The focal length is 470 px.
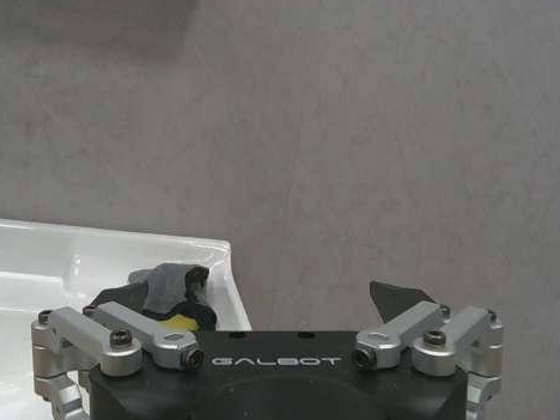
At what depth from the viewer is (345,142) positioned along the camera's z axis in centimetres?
71.0

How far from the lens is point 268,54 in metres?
0.651

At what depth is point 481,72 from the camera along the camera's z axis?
731 mm

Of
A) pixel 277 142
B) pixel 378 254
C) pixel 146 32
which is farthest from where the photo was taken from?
pixel 378 254

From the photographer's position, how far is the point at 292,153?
69.5 cm

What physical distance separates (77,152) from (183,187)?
0.510 feet

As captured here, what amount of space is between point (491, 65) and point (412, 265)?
1.101 feet

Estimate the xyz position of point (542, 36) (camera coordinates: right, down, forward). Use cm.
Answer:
(40.6, -27.1, 74.1)

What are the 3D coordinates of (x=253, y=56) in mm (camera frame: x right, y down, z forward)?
(-39, -217, 646)

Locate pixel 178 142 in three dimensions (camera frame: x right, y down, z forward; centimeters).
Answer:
(-14.5, -9.6, 64.8)

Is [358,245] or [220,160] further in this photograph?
[358,245]

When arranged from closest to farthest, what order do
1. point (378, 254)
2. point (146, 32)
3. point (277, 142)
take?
1. point (146, 32)
2. point (277, 142)
3. point (378, 254)

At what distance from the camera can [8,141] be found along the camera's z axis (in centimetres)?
59.0

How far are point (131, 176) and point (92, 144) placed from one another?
6.9 centimetres

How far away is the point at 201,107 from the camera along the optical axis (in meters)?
0.644

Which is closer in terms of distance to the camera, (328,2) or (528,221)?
(328,2)

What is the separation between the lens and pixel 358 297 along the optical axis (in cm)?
77.7

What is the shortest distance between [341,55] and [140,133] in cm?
31.1

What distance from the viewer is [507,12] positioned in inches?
28.32

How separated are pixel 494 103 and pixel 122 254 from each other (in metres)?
0.609

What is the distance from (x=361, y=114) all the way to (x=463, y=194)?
0.218 meters

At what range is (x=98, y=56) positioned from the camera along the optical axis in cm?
59.4
